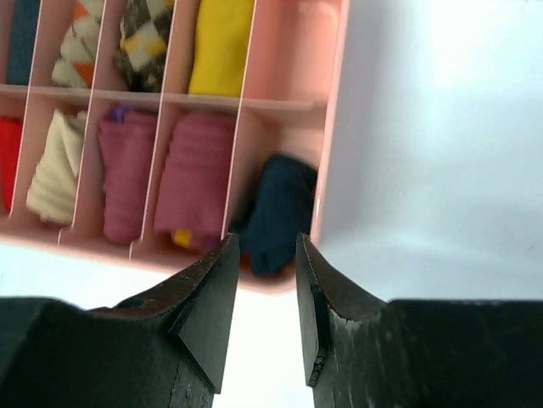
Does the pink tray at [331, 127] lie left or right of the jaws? Right
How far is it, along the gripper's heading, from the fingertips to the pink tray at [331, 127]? 2.9 inches
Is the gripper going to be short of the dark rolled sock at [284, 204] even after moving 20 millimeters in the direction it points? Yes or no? Yes
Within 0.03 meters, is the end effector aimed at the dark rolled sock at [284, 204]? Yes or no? No
